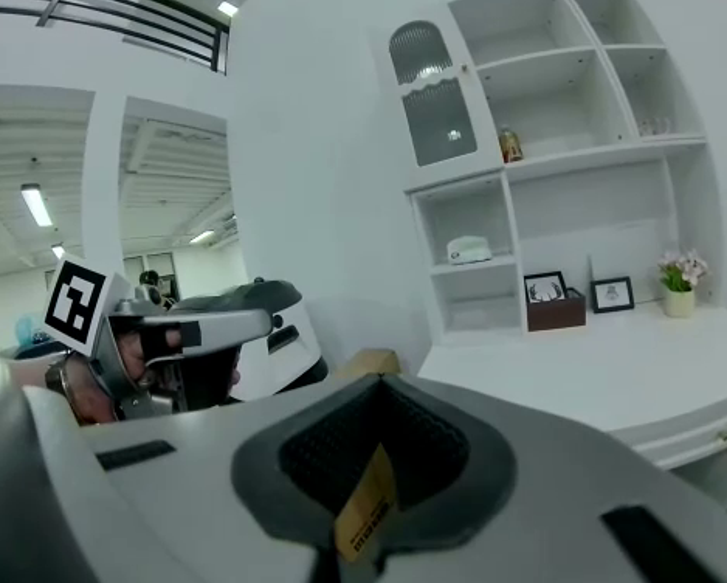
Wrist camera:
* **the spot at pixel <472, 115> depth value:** 19 in.
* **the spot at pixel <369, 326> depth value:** 45 in.
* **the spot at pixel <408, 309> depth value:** 40 in.
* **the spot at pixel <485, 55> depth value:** 22 in.
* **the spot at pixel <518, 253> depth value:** 22 in.
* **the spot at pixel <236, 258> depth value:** 178 in.
